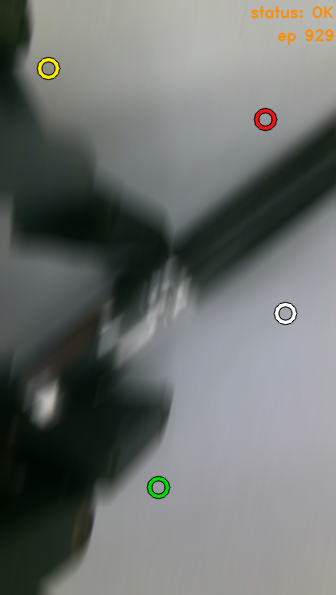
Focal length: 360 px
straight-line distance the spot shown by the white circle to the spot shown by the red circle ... 5.7 cm
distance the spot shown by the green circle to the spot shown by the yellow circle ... 13.5 cm
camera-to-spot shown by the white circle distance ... 10.4 cm
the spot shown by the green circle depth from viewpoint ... 10.8 cm
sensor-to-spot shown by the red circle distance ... 10.4 cm
